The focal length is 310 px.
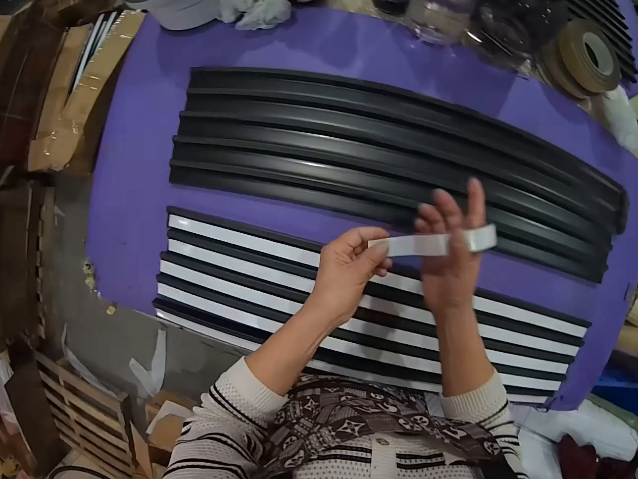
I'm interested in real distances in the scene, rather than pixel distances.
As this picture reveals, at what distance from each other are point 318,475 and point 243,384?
0.146 m

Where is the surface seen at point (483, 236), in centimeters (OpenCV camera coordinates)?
(16.9, -0.6, 28.2)

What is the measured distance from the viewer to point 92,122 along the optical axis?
1099 millimetres

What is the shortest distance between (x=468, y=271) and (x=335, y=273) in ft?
0.429

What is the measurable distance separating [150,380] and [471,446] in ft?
5.359

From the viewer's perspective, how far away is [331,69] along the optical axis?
41.2 centimetres

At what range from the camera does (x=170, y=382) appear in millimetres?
1315

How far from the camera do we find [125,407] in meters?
1.348

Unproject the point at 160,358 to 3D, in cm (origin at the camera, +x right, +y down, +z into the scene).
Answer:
(-80.8, 58.5, 130.8)

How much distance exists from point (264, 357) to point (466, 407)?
0.240 metres

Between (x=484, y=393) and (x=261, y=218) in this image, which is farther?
(x=261, y=218)

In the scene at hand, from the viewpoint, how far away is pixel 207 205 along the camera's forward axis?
434mm

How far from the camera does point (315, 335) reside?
30.2 centimetres

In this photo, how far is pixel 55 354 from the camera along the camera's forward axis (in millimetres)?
1329

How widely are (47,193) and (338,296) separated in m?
1.833

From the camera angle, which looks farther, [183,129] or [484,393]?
[183,129]

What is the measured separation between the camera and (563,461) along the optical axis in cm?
51.6

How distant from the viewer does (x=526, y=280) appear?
16.78 inches

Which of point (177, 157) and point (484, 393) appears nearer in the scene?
point (484, 393)

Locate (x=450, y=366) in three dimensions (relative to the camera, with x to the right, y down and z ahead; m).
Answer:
(0.150, 0.141, 0.302)

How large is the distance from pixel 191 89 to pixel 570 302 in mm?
761
